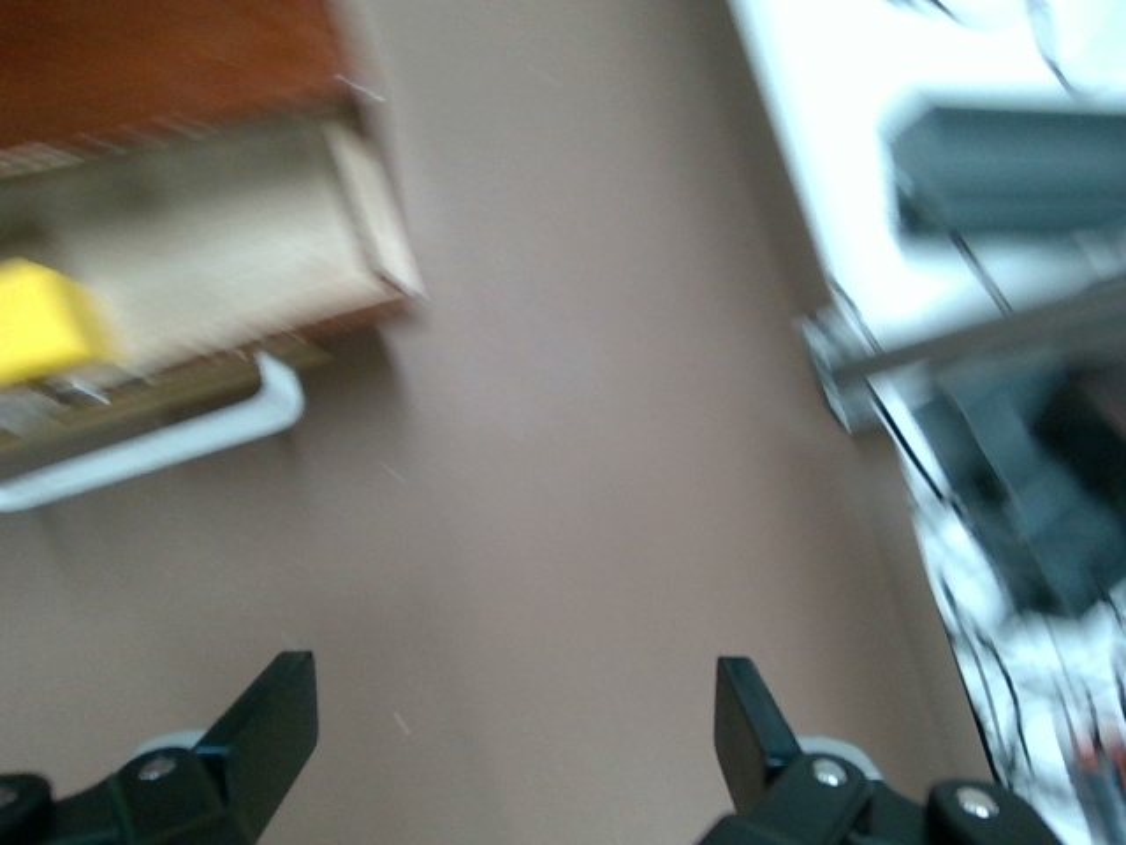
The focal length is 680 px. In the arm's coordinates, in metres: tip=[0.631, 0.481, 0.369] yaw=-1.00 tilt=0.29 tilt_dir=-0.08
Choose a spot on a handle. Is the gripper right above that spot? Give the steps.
Handle: pixel (264, 414)
Where the gripper would land: (465, 558)
Offset right in the picture ≈ -0.146 m
Offset up in the picture ≈ 0.109 m
Picture right, in the arm's axes = (cos(yaw), sin(yaw)) = (cos(-1.00), sin(-1.00)) = (0.540, -0.841)
Picture up, in the arm's axes = (-sin(yaw), cos(yaw)) = (0.841, 0.540)
Move = offset right * picture right + offset up * picture up = -0.146 * (0.540, -0.841) + 0.109 * (0.841, 0.540) = (0.013, 0.182) m
Goal = tip + move = (0.631, 0.481) + (0.013, 0.182) = (0.644, 0.663) m
Length of the move = sqrt(0.013^2 + 0.182^2) = 0.182 m
Lined up (within 0.02 m)? 0.182 >= 0.02, so no
